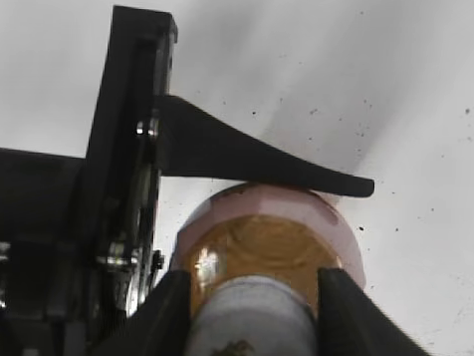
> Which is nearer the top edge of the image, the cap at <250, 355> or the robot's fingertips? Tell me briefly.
The robot's fingertips are nearer the top of the image than the cap at <250, 355>.
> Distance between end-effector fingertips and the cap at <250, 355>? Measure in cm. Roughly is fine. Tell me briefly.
My estimate: 3 cm.
